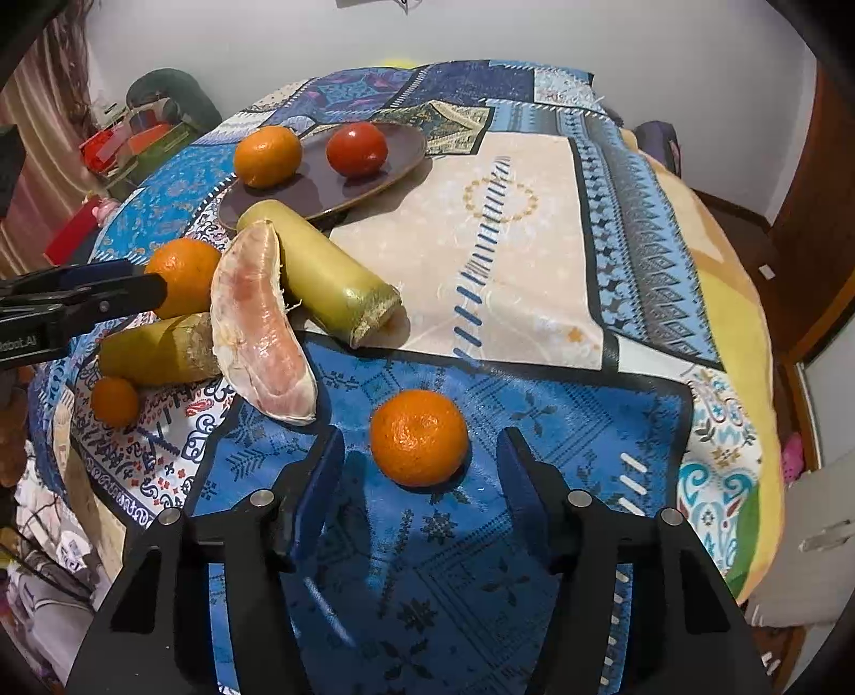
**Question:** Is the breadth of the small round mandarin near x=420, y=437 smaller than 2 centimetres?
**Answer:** no

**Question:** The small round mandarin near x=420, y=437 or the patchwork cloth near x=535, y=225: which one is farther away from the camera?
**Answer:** the patchwork cloth

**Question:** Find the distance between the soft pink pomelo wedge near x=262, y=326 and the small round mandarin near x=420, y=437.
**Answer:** 8.8 centimetres

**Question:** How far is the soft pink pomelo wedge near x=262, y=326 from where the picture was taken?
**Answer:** 14.1 centimetres

